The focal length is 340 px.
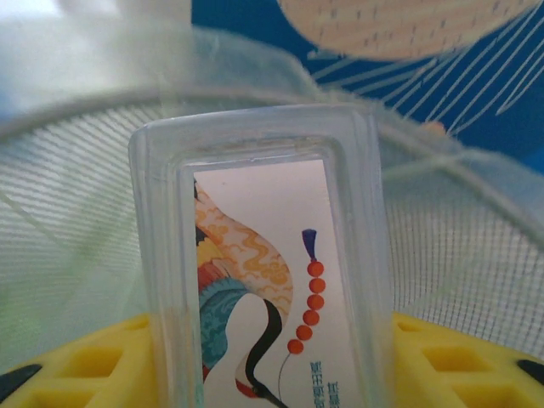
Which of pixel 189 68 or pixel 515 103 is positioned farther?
pixel 515 103

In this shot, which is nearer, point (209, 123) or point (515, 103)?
point (209, 123)

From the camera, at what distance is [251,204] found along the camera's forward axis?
7.4 cm

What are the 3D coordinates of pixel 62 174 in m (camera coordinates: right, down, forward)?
(-0.085, -0.012, 0.134)

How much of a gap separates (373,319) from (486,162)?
0.10m

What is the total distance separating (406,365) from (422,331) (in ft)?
0.04

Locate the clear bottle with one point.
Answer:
(256,256)

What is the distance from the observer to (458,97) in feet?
0.79

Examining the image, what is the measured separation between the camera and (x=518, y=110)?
0.25 m

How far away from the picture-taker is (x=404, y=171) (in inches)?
6.06

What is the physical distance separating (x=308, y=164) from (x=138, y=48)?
0.10m

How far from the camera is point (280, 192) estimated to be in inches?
2.93

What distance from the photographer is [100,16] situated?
189 millimetres

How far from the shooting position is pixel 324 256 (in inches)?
2.89

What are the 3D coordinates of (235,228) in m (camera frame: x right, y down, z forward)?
(-0.008, 0.005, 0.073)

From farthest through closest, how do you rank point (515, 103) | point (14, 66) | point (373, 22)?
point (515, 103) → point (373, 22) → point (14, 66)

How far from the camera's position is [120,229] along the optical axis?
0.587 ft

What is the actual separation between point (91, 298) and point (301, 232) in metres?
0.17
